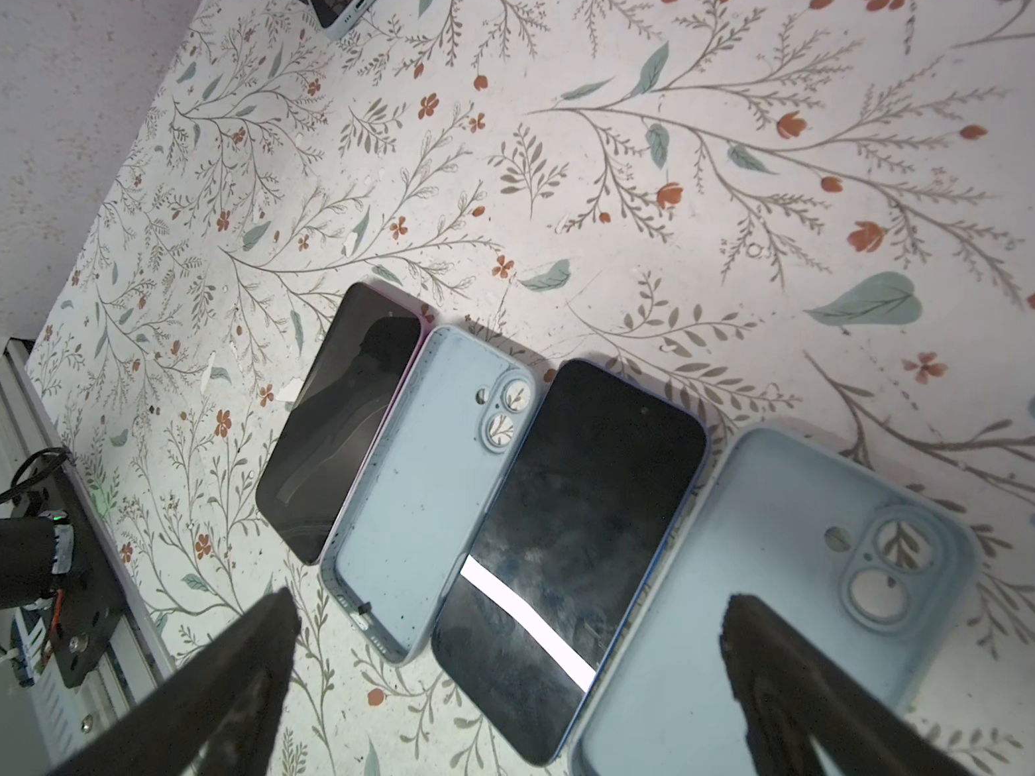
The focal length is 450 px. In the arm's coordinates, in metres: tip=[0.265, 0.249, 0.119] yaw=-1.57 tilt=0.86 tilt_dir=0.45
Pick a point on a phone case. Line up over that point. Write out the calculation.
Phone case: pixel (444, 448)
Where the gripper would land: (616, 566)
Gap right in the image ≈ -0.087 m
Gap up in the image ≈ 0.048 m
Image right, in the arm's axes = (cos(yaw), sin(yaw)) = (cos(-1.57), sin(-1.57)) = (0.001, -1.000)
Image up, in the arm's axes = (-sin(yaw), cos(yaw)) = (1.000, 0.001)
Move = gap right × image right + gap up × image up = -0.087 × (0.001, -1.000) + 0.048 × (1.000, 0.001) = (0.048, 0.087) m
Goal = tip + move = (0.265, 0.249) + (0.048, 0.087) = (0.313, 0.336) m
Length of the move = √(0.048² + 0.087²) = 0.099 m
Lined up before moving (within 0.02 m)? 0.099 ≥ 0.02, so no
